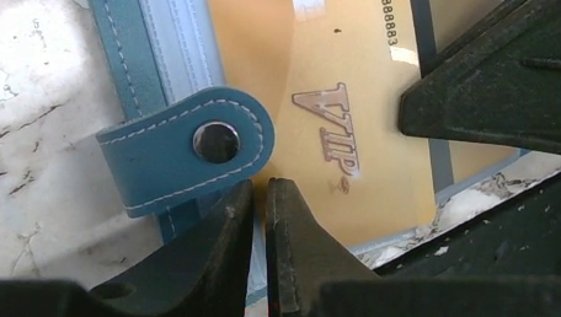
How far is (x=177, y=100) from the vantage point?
0.135 m

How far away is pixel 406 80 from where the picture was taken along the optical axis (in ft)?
0.536

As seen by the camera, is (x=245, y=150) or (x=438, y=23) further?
(x=438, y=23)

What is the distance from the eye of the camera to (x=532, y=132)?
0.470 feet

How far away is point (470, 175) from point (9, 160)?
150 millimetres

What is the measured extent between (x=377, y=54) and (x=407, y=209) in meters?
0.052

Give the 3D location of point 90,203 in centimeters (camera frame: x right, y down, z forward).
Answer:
(-4.8, 1.1, 13.7)

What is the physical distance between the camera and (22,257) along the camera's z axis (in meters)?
0.130

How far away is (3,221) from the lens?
127 mm

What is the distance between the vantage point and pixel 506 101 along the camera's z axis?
0.142 m

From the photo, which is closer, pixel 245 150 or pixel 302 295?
pixel 302 295

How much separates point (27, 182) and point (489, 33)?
0.401ft

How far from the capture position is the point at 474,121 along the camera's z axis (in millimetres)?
145

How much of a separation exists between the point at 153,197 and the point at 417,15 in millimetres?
99

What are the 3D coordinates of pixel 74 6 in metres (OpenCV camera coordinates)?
(-0.051, -0.037, 0.129)

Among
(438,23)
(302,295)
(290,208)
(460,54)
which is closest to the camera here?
(302,295)

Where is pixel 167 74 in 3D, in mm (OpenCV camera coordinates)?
(-28, -21, 134)

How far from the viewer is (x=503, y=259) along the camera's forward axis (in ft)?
0.733

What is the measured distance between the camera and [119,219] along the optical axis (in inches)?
5.53

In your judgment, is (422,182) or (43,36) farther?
(422,182)

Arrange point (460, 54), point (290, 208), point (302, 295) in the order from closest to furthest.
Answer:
point (302, 295)
point (290, 208)
point (460, 54)

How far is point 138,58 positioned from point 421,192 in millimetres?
100

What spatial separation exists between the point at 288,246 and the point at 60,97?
72 millimetres
